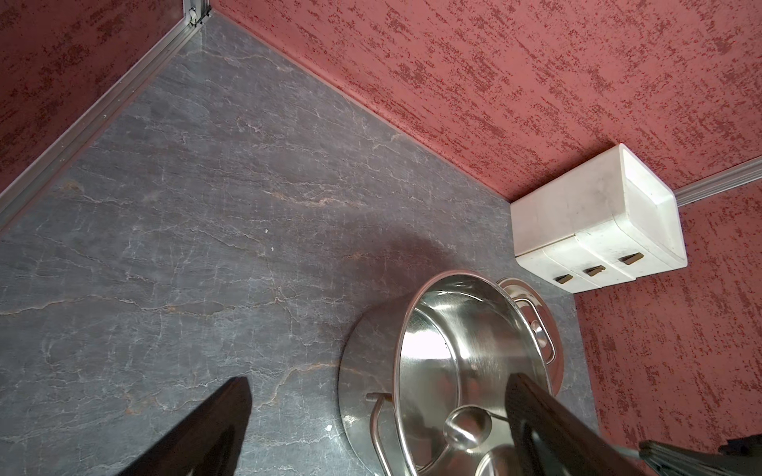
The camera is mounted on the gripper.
Check whether the round stainless-steel pot at (435, 349) lies right of the TCP.
Answer:
Yes.
From the fingertips, how far forward (along the gripper axis) is the round stainless-steel pot at (435, 349)?
Answer:
Close to 290 mm.
